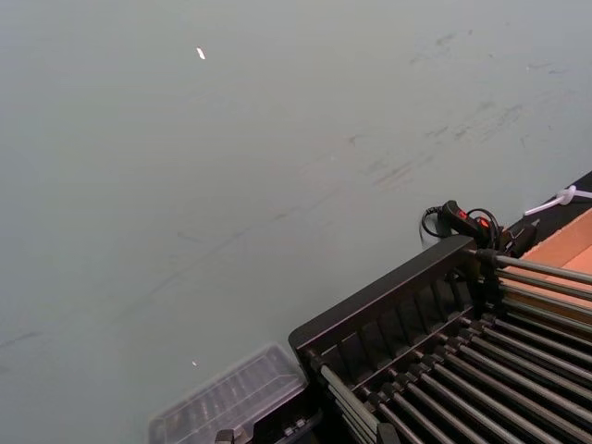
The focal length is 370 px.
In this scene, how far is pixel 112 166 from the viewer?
1.150 feet

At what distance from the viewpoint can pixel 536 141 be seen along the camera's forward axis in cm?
53.7

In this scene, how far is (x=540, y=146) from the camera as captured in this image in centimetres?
54.4

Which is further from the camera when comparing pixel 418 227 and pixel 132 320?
pixel 418 227

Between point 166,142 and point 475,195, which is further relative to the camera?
point 475,195

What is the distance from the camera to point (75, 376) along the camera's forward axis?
1.260 ft

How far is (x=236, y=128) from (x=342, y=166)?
0.13 meters

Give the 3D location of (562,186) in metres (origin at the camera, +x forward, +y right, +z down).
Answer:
(0.579, 0.420, -0.057)

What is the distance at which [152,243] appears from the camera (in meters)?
0.38

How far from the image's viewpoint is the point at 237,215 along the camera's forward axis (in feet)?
1.31

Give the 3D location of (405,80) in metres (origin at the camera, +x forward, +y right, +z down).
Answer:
(0.439, 0.128, -0.170)

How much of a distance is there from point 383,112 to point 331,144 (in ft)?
0.26

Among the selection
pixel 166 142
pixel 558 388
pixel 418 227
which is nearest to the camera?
pixel 558 388

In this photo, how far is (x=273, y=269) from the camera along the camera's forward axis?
1.401ft

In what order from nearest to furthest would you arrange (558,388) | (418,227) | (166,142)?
(558,388) → (166,142) → (418,227)

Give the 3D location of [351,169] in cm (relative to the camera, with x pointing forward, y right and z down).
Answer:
(43.7, 6.1, -6.2)

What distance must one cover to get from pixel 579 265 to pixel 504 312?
14.2 cm

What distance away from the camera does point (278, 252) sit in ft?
1.39

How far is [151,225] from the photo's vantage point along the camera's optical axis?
0.37 meters

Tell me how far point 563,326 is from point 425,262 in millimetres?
132

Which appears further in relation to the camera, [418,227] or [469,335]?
[418,227]

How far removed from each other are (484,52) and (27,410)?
67.4cm

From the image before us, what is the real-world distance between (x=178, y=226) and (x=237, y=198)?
6.7 centimetres
